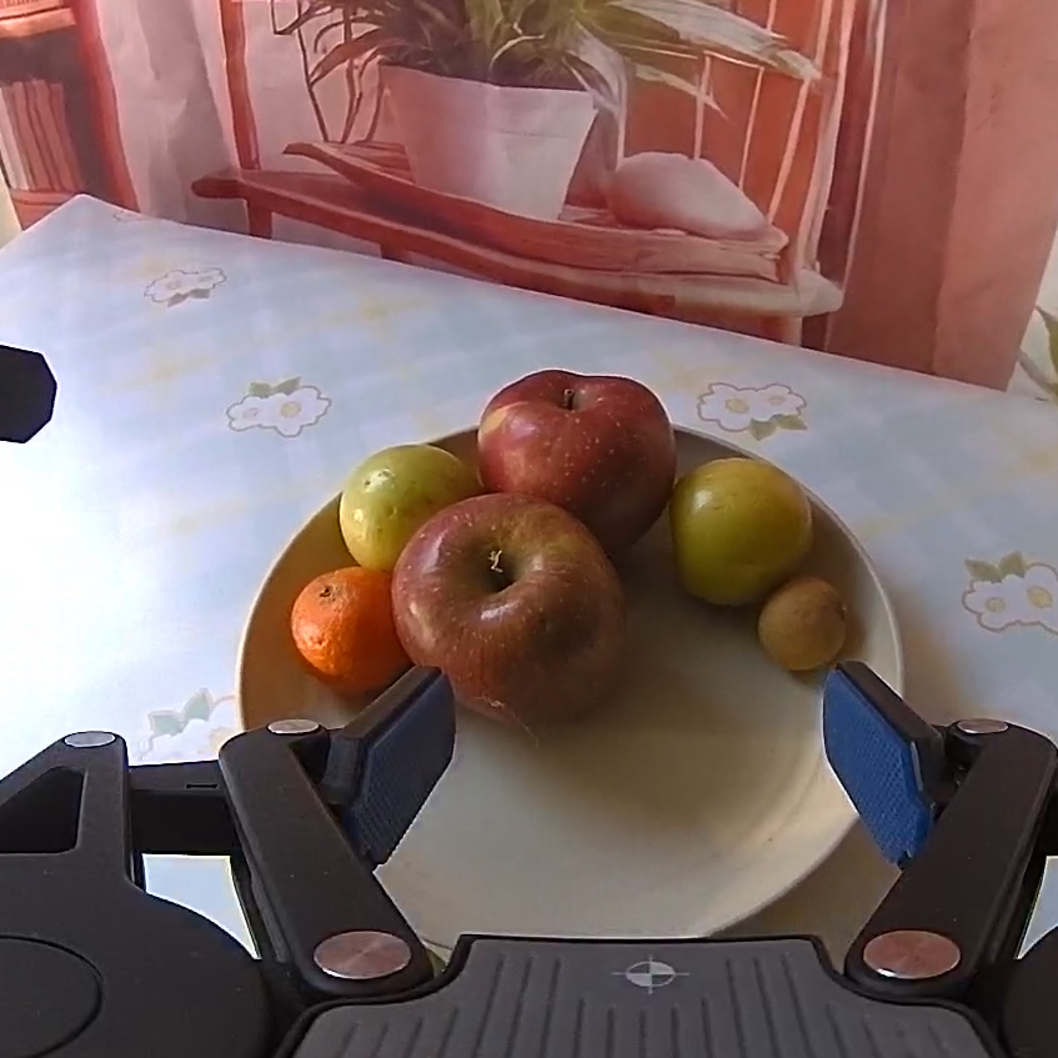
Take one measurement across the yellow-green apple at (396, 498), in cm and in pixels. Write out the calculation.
Physical size ~ 4.4 cm
Edge pixels: (346, 544), (449, 451)
Size in the image = sqrt((449 - 346)**2 + (544 - 451)**2) = 139 px
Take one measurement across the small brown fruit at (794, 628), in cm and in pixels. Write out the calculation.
Physical size ~ 2.9 cm
Edge pixels: (759, 641), (848, 611)
Size in the image = sqrt((848 - 759)**2 + (641 - 611)**2) = 94 px
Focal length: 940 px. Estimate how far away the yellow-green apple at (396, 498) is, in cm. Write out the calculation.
Distance from the camera = focal length * physical size / size in the image = 940 * 4.4 / 139 = 29.8 cm
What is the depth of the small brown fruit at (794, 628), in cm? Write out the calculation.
Distance from the camera = focal length * physical size / size in the image = 940 * 2.9 / 94 = 29.0 cm
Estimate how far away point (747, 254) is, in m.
0.522
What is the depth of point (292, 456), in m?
0.363
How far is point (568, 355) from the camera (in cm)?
41.6
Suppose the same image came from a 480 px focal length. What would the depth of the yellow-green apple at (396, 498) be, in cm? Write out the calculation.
Distance from the camera = focal length * physical size / size in the image = 480 * 4.4 / 139 = 15.2 cm
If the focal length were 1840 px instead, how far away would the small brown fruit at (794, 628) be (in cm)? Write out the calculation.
Distance from the camera = focal length * physical size / size in the image = 1840 * 2.9 / 94 = 56.8 cm
